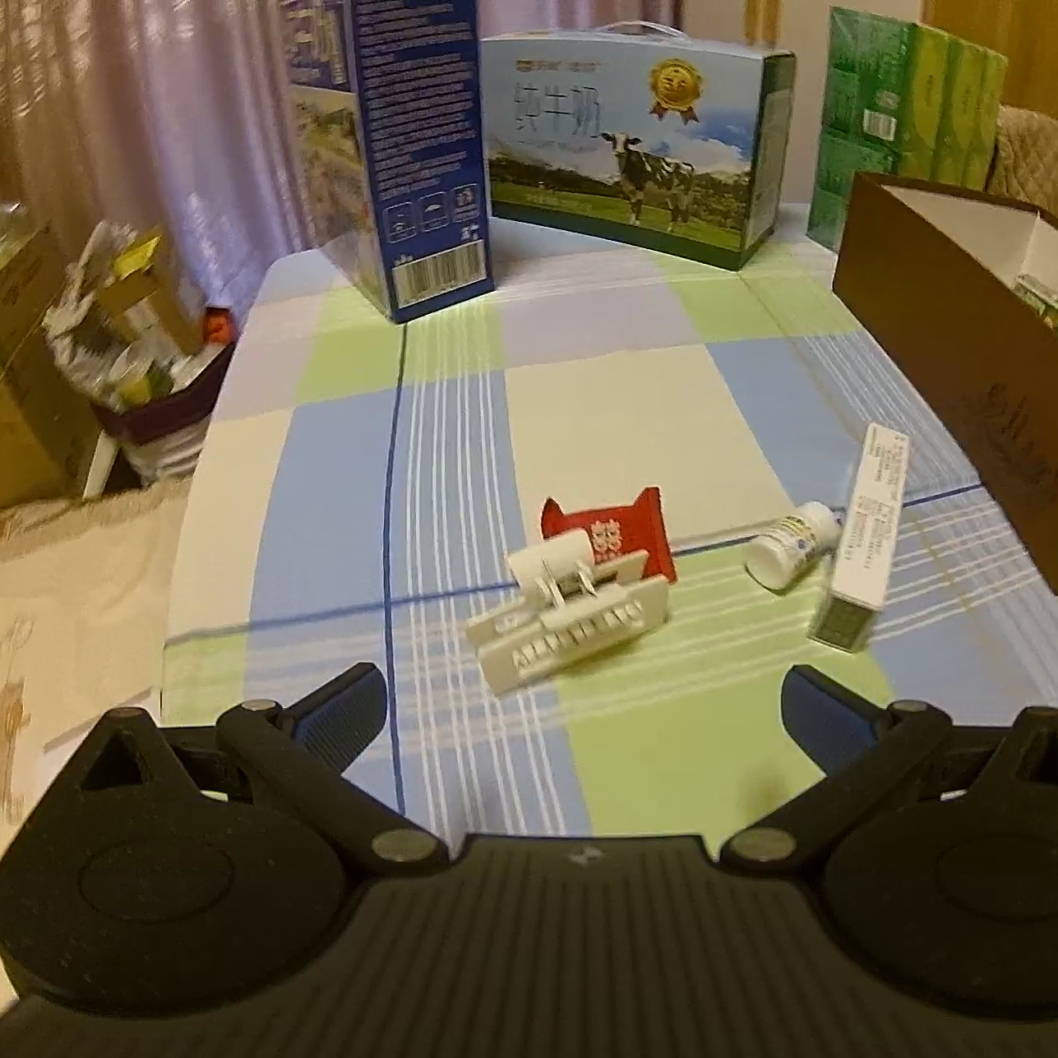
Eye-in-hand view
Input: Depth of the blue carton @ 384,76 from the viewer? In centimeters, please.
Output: 30.5 cm.
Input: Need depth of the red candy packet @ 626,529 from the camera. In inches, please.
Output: 11.4 in.
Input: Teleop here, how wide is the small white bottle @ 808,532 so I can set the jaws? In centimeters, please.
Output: 2.7 cm.
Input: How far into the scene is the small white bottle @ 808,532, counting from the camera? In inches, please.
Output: 11.3 in.
